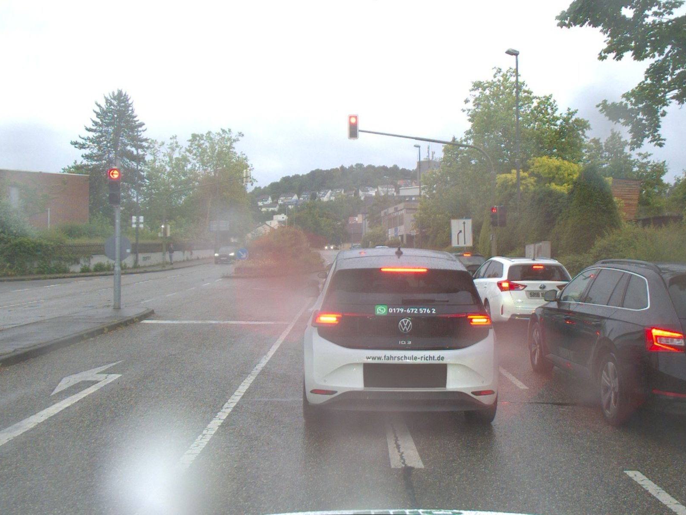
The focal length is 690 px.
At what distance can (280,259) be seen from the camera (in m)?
38.2

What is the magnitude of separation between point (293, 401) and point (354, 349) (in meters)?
0.65

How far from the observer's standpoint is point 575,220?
25.8 m

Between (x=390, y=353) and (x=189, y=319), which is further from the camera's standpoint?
(x=189, y=319)

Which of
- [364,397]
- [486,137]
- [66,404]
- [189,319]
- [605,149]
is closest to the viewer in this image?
[364,397]

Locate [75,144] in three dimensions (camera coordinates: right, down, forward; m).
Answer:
(-30.35, -12.22, 79.81)

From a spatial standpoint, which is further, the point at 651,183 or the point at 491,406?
the point at 651,183

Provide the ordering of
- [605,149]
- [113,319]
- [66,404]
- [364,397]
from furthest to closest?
[605,149], [113,319], [66,404], [364,397]

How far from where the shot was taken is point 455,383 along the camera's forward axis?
571 centimetres

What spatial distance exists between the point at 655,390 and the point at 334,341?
270 centimetres

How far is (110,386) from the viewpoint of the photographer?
26.4 feet

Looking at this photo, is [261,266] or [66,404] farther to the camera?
[261,266]

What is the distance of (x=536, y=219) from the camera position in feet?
96.5

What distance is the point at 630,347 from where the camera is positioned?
589 centimetres

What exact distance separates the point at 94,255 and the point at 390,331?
4400 cm

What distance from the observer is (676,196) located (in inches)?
941

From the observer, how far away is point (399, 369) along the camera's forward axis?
5689 millimetres

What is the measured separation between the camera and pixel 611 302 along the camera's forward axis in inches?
242

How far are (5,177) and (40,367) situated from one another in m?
74.4

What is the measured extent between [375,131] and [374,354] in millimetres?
24454

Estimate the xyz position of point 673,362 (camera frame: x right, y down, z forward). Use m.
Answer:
(2.71, 0.82, 5.56)

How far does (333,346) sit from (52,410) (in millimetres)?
3002

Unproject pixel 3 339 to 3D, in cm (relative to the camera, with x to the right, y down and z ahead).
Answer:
(-529, 122, 1104)
